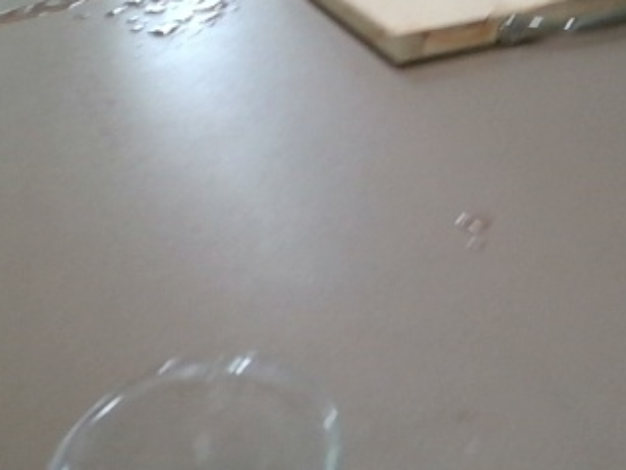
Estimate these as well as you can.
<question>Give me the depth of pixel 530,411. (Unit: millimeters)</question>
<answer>202 mm</answer>
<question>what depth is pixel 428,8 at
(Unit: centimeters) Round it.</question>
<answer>43 cm</answer>
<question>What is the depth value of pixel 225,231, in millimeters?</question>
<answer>292 mm</answer>
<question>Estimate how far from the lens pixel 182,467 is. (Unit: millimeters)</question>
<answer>198 mm</answer>
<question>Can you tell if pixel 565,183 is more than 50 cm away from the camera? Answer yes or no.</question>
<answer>no</answer>
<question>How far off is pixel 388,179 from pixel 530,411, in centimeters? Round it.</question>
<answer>13 cm</answer>
